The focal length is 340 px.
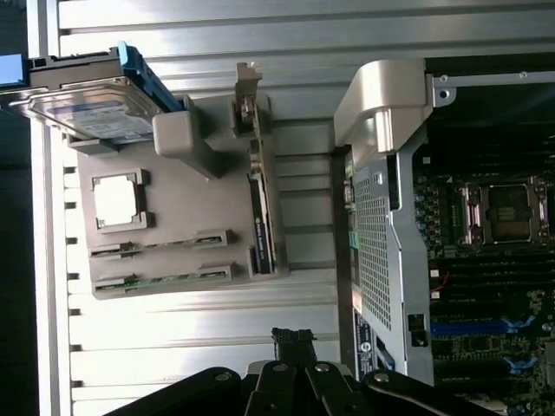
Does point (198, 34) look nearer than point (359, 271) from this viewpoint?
No

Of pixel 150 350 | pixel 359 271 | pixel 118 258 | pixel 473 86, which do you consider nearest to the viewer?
pixel 473 86

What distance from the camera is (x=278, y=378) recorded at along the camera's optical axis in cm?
9.9

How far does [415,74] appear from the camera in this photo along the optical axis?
0.210 metres

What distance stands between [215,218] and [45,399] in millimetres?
276

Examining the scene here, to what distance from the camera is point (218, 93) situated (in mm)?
384

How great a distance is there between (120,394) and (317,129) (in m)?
0.366

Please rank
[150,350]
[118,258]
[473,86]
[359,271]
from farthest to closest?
[150,350], [118,258], [359,271], [473,86]

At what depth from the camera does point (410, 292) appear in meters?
0.207

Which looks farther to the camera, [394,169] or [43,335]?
[43,335]

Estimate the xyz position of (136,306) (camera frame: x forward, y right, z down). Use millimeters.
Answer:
(376, -155, 105)

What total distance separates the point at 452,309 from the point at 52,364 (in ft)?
1.439

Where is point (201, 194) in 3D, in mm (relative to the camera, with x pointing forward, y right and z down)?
(374, -82, -19)

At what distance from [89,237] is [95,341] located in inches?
4.53

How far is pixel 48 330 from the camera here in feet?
1.241

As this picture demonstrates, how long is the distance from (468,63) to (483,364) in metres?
0.303

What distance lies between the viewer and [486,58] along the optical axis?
209mm

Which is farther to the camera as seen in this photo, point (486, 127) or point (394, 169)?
point (486, 127)

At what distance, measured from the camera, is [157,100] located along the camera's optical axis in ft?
0.913

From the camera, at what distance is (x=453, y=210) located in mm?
356

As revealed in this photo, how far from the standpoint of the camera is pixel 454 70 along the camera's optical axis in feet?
0.691

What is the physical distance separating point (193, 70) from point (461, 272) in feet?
1.196

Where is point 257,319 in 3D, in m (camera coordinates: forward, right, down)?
(0.371, -0.020, 0.117)
